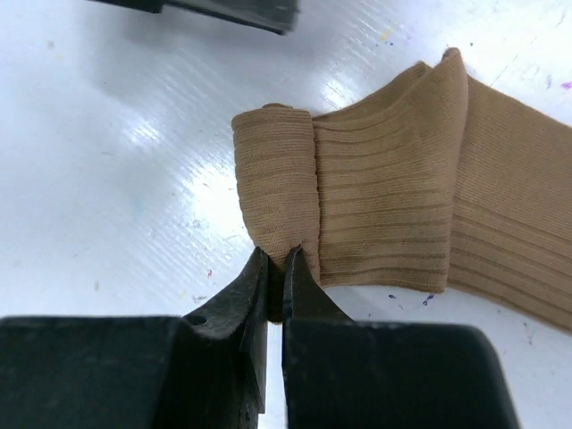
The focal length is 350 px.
**Question:** Relative to the gripper, how far over to the left or right is the tan-brown fabric sock at (441, 176)? Spell it out.
**Answer:** Six centimetres right.

